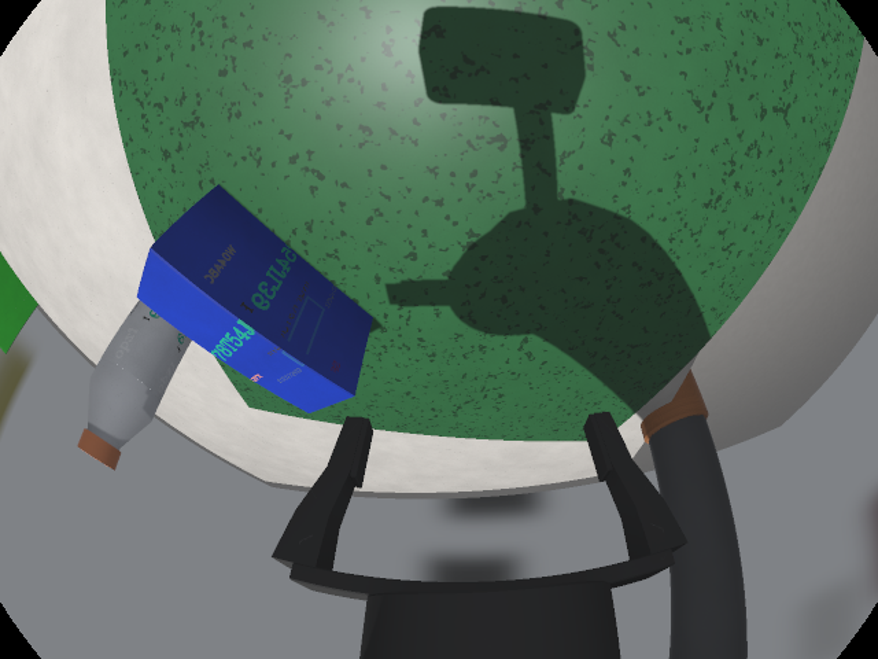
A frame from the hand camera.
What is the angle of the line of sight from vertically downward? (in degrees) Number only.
48
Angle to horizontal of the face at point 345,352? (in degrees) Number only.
90
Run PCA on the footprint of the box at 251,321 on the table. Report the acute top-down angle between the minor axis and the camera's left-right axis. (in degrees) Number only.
39
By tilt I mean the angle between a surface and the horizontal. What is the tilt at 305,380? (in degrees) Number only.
0
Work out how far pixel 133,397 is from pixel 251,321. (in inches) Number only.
4
